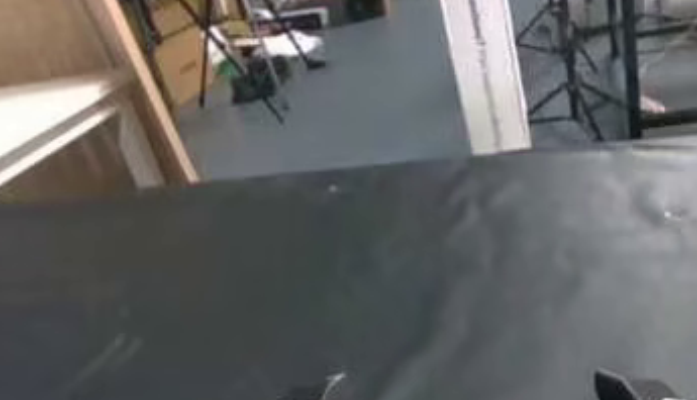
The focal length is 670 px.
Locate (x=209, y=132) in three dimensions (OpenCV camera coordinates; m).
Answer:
(-0.716, -0.352, 3.653)

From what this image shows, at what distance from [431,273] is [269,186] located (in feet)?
0.795

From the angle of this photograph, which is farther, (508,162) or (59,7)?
(59,7)

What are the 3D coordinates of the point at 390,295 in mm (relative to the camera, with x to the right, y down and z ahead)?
(29, 63, 434)

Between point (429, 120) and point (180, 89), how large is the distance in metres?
1.828

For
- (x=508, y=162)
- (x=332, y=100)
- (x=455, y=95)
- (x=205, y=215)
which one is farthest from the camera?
(x=332, y=100)

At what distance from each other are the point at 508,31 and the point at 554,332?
0.898 m

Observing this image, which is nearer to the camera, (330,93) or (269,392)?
(269,392)

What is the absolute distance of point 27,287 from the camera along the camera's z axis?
0.588 m

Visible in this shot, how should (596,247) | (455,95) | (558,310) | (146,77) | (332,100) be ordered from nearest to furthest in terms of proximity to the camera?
(558,310), (596,247), (146,77), (455,95), (332,100)

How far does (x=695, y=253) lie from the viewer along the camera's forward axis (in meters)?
0.381

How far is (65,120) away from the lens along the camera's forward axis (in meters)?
1.215

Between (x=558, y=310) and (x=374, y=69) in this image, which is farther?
(x=374, y=69)

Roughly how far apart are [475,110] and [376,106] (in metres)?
2.136

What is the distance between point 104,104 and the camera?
4.280 ft

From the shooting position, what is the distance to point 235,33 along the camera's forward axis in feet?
15.034

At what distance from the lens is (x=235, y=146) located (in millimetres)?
3362

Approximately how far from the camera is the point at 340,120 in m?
3.291

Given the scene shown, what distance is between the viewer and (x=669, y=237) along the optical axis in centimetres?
40.2

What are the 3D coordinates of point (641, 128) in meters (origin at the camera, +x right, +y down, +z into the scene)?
(1.009, -0.250, 2.188)

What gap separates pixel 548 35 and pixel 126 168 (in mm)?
2826

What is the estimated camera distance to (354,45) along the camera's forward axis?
4.511 meters

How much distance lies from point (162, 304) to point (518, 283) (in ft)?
0.854
